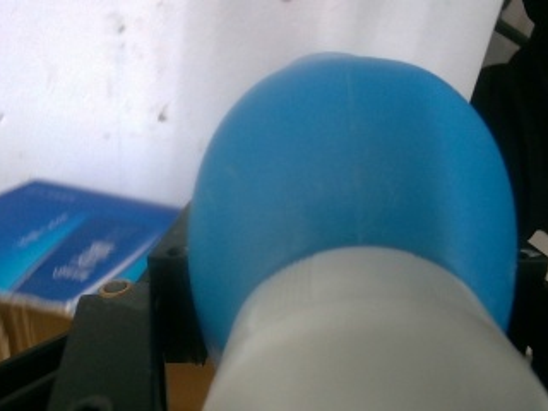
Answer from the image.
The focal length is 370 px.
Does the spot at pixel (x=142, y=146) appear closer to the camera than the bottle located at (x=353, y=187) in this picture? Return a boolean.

false

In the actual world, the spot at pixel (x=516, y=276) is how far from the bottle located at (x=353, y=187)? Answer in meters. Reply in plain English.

The distance separating the spot at pixel (x=516, y=276) and the bottle located at (x=353, y=187) is roughly 0.05 m.

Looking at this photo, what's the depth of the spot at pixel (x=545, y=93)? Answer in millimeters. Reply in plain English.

From where the picture was taken, the spot at pixel (x=545, y=93) is about 386 mm away.

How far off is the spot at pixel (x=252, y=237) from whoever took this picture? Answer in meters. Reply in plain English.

Along the camera's viewing axis, the spot at pixel (x=252, y=237) is 0.08 m out.

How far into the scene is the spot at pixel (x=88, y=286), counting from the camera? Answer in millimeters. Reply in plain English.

The estimated depth of the spot at pixel (x=88, y=286) from the camera is 238 mm.

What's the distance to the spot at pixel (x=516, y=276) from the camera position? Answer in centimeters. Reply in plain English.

The depth of the spot at pixel (x=516, y=276) is 9 cm.

